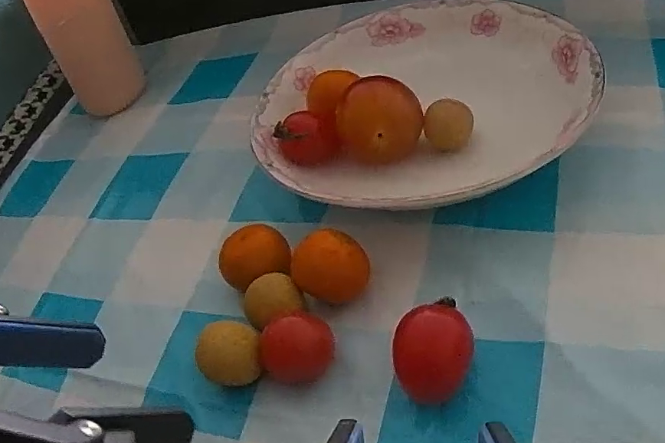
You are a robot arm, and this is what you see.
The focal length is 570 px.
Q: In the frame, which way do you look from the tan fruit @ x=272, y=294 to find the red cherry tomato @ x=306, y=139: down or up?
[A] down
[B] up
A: B
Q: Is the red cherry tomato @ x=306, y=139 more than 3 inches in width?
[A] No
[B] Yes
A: A
